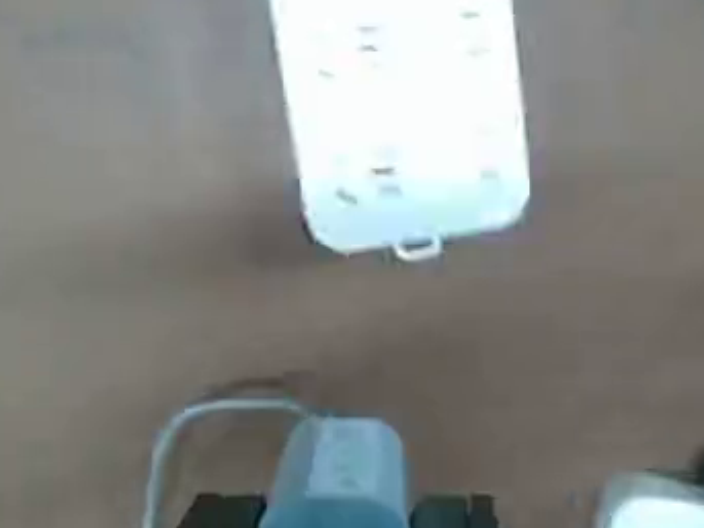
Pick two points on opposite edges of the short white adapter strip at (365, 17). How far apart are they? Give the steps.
True span ~ 7.9 cm
Edges: (277, 26), (509, 3)
Span in the image = sqrt((509 - 277)**2 + (26 - 3)**2) = 233 px
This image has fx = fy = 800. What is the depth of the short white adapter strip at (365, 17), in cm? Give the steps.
Depth = focal length * true span / span in the image = 800 * 7.9 / 233 = 27.1 cm
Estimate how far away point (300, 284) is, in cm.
30.2
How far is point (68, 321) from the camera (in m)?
0.29
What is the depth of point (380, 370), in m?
0.31
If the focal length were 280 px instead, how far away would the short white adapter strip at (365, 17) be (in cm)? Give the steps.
Depth = focal length * true span / span in the image = 280 * 7.9 / 233 = 9.5 cm
